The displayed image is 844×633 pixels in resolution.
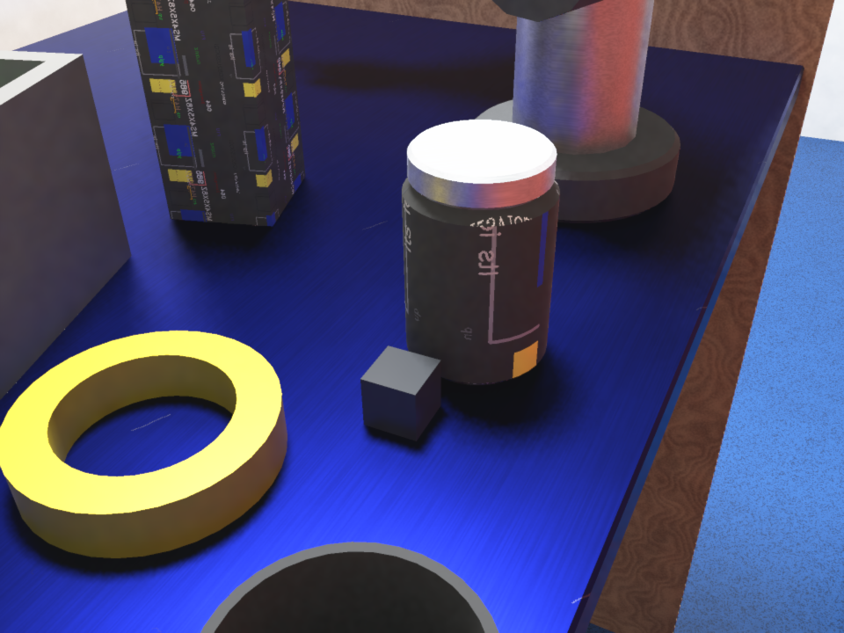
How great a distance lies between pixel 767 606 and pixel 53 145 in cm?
128.9

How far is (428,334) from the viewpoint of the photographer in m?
0.386

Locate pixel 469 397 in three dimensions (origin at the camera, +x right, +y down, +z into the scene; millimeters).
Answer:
(22, 38, 391)

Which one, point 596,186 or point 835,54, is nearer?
point 596,186

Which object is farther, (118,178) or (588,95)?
(118,178)

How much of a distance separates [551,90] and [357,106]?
23.1cm

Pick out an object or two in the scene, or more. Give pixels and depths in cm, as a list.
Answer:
- jar (479, 248): 35.0 cm

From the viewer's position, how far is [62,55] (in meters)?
0.433

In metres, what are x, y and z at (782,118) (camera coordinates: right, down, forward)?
(0.285, -0.157, 0.668)

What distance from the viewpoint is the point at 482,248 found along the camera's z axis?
0.350 m

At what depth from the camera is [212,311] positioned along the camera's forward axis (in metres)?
0.453

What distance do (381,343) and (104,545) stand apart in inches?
6.53

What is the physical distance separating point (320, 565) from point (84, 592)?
145 mm

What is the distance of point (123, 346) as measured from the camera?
387 mm

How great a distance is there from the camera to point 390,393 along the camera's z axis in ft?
1.177

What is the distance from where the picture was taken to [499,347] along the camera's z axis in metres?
0.380

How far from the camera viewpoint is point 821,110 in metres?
2.791
